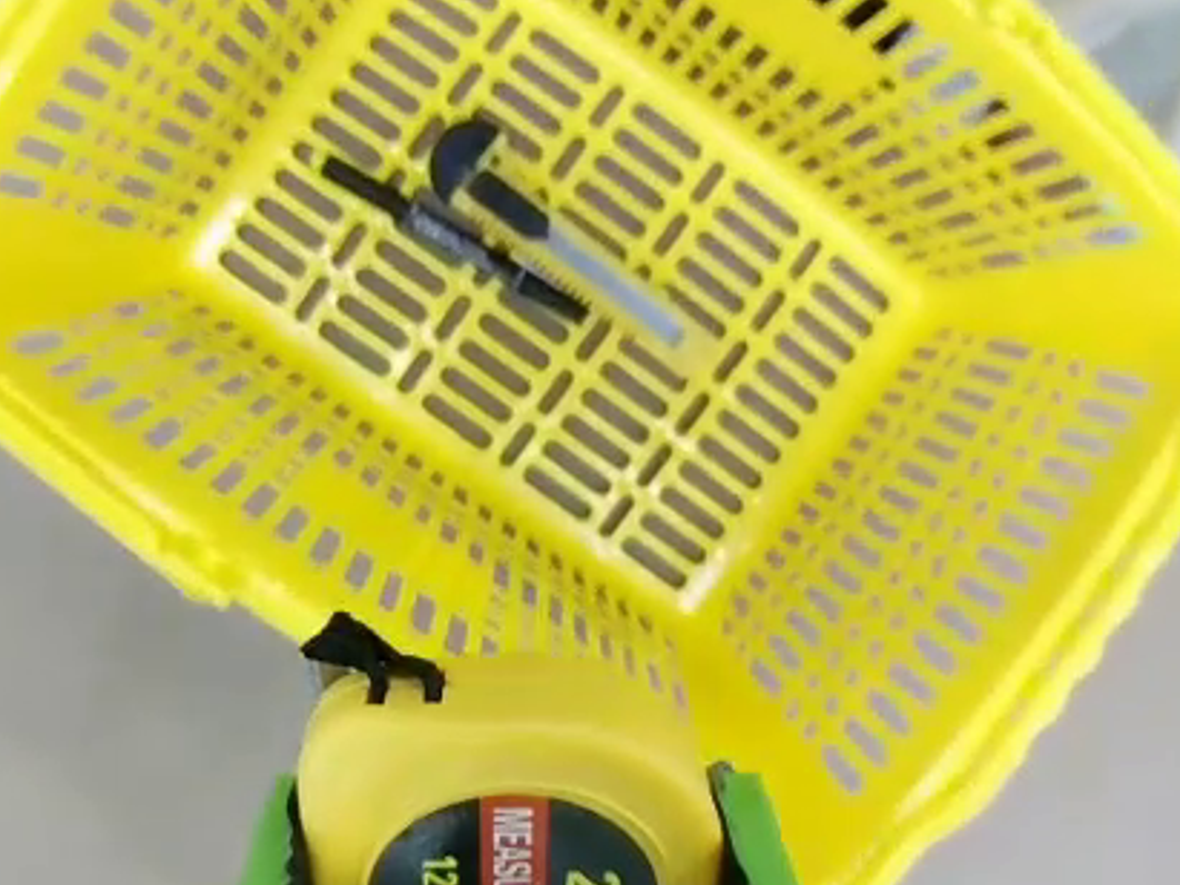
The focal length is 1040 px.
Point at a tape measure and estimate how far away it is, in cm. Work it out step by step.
Pixel: (509, 820)
Edges: (315, 873), (716, 812)
Size in pixels = √((716 - 315)² + (873 - 812)²) = 406 px
Actual size ≈ 4.8 cm
Depth = focal length × actual size / size in pixels = 1040 × 4.8 / 406 = 12.3 cm
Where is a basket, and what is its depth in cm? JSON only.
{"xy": [859, 518], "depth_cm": 39.3}
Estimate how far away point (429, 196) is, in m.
0.422
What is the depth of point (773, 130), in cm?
39.8
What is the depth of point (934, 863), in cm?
49.6
